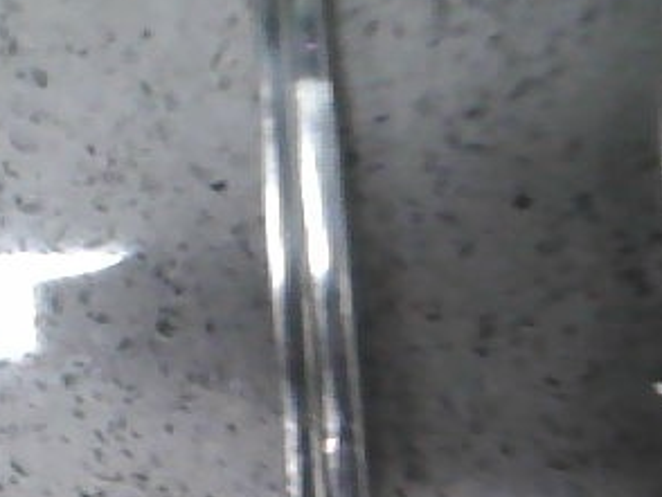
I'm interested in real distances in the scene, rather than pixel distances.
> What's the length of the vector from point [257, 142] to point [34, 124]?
3.1 cm.
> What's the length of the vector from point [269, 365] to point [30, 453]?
3.8 cm.
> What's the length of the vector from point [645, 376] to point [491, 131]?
4.4 cm.
